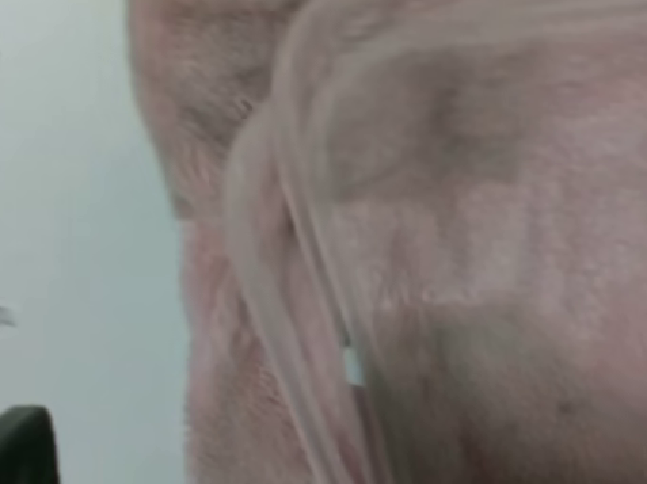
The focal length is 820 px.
sensor-to-surface at column 194, row 235 distance:
9 in
real distance the surface at column 194, row 235 to the surface at column 567, row 109:
4 in
d(the surface at column 129, row 45, the surface at column 115, row 307):
3 in
closer to camera (the surface at column 567, row 109 vs the surface at column 120, row 217):
The surface at column 567, row 109
depth at the surface at column 227, row 475:
10 in
